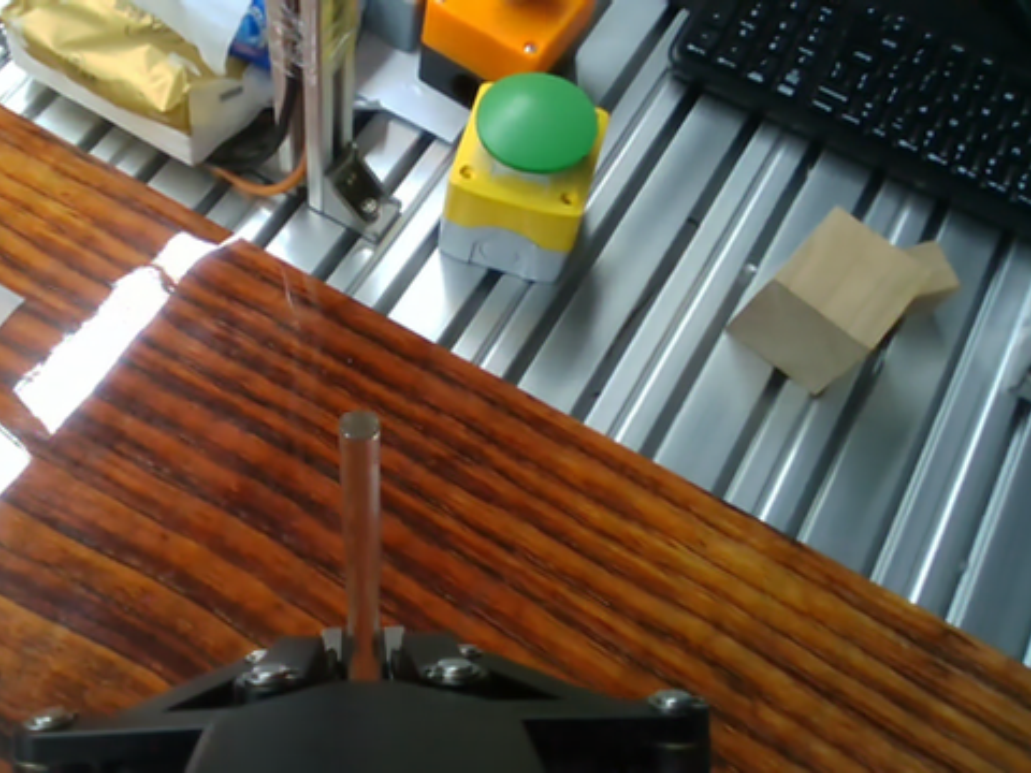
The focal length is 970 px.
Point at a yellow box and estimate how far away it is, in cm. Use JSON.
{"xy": [531, 159], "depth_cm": 47.1}
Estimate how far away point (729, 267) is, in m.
0.551
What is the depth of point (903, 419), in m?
0.516
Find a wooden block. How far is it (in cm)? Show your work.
Position in the image: (838, 299)
Edges: (784, 262), (878, 343)
Size in pixels = √((878 - 784)² + (343 - 262)²) = 124 px
True size ≈ 5.9 cm
Distance = focal length × true size / size in pixels = 970 × 5.9 / 124 = 46.2 cm
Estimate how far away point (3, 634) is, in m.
0.444
